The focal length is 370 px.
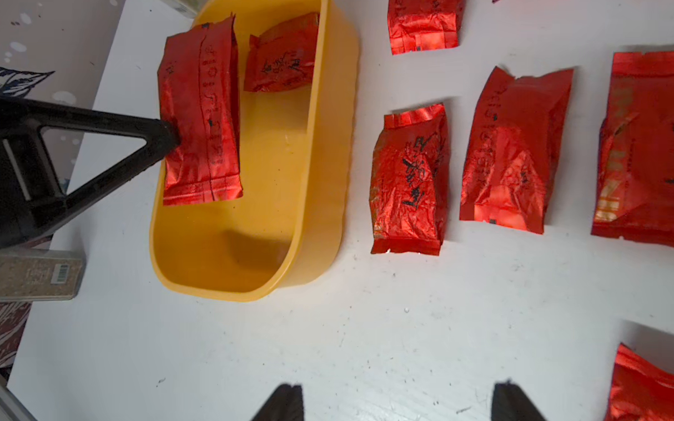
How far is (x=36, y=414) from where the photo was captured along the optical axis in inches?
20.76

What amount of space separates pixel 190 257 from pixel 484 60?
285 millimetres

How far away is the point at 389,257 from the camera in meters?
0.279

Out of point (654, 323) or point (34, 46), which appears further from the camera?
point (34, 46)

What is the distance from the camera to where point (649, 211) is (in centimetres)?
17.5

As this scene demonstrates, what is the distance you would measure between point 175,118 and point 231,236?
0.163 metres

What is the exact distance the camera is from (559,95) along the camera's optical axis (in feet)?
0.685

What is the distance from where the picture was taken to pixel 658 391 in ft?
0.535

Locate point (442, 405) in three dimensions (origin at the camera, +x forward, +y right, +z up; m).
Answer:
(0.240, 0.070, -0.117)

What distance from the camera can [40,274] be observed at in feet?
1.611

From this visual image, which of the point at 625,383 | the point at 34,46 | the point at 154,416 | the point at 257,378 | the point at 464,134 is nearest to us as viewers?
the point at 625,383

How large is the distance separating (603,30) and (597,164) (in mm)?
83

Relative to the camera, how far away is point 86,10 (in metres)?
0.616

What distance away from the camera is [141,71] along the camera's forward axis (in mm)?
533

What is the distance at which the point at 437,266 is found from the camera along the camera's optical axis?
0.837 ft

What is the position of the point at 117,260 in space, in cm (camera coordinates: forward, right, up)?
(48.7, -25.2, -5.3)

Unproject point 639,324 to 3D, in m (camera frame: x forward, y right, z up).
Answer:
(0.184, 0.165, -0.058)

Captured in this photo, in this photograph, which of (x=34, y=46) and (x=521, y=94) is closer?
(x=521, y=94)

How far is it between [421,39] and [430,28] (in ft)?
0.035

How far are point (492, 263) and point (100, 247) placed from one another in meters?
0.477

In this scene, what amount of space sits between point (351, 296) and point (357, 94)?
0.516 feet

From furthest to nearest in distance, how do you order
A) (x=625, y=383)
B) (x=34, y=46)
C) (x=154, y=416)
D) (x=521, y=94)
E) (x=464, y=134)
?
(x=34, y=46)
(x=154, y=416)
(x=464, y=134)
(x=521, y=94)
(x=625, y=383)

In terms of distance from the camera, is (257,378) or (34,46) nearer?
(257,378)
